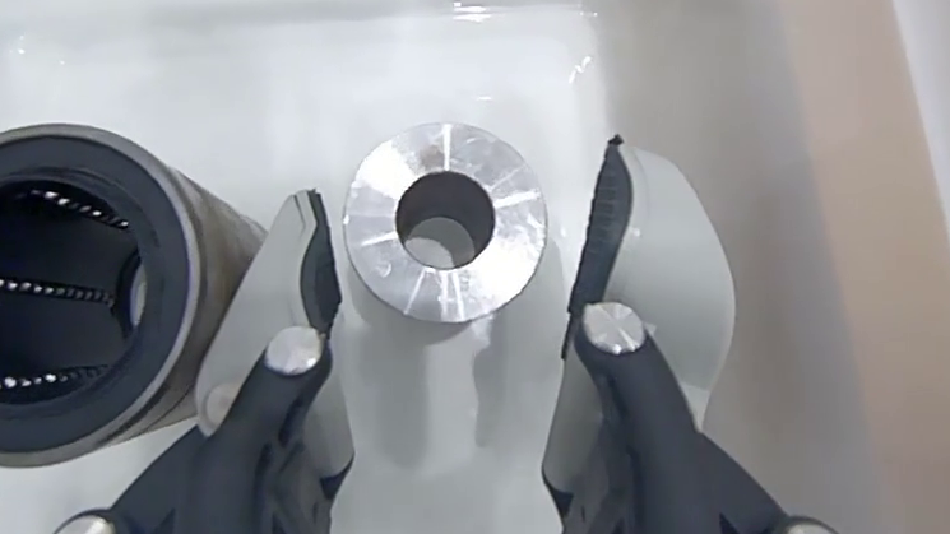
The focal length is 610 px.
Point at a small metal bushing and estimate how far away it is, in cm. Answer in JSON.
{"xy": [446, 288], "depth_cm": 11.2}
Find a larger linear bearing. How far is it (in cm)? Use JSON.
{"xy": [38, 312], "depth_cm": 11.3}
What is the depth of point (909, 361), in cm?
7.7
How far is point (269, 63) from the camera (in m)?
0.173
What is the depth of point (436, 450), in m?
0.154
